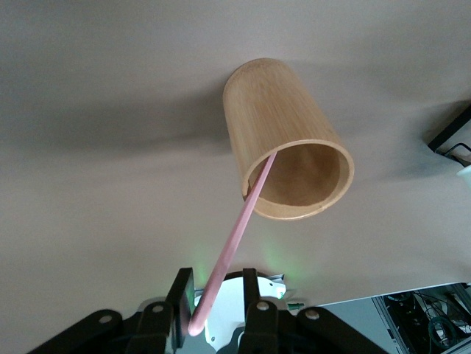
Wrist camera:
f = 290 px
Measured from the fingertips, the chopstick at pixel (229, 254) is 1.8 centimeters away.
